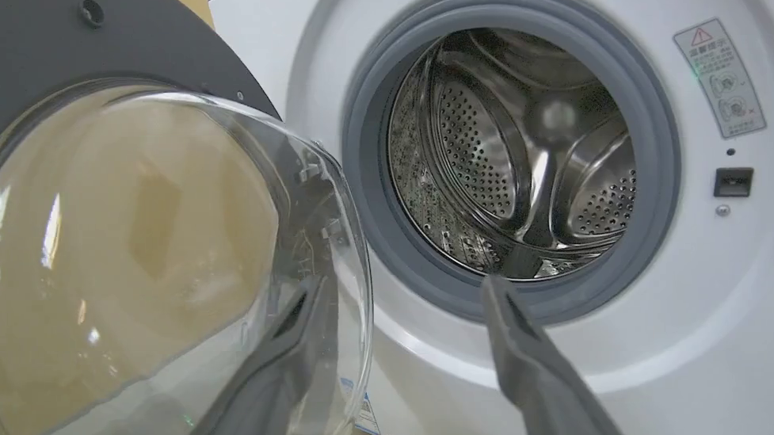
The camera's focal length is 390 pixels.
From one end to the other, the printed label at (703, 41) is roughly 82 millimeters.
